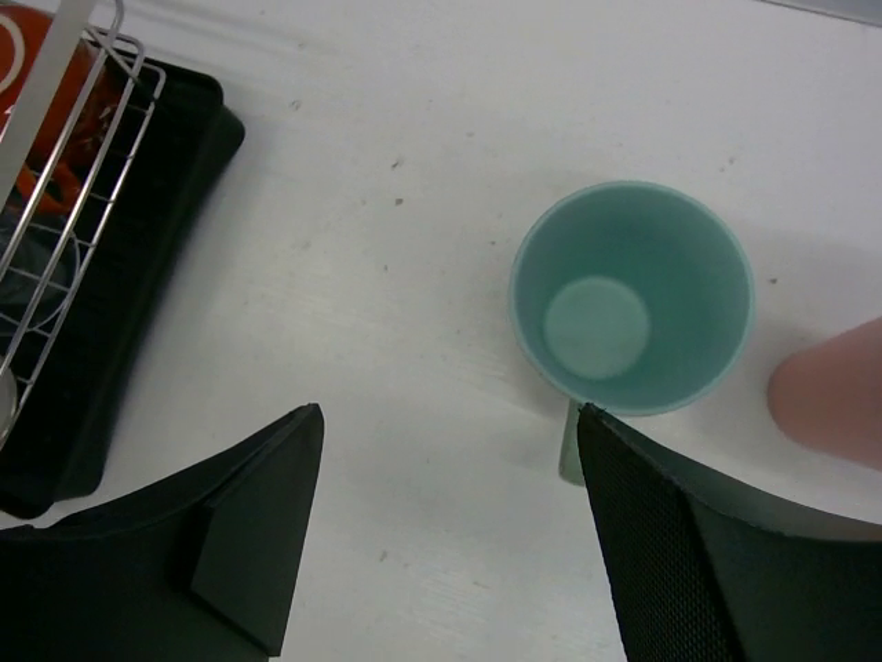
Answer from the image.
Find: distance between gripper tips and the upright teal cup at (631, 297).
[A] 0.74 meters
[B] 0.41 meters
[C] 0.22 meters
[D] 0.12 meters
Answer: [C]
